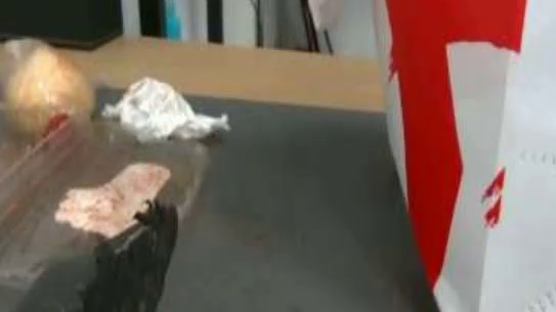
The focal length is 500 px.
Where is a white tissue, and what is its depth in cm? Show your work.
Location: (151, 110)
Edge pixels: (154, 140), (179, 94)
Size in the image = sqrt((179 - 154)^2 + (140 - 94)^2) = 52 px
Physical size: about 5.5 cm
Distance from the camera = focal length * physical size / size in the image = 500 * 5.5 / 52 = 52.9 cm
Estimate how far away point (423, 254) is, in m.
0.29
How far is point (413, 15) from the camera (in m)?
0.26
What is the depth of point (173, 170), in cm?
43.4
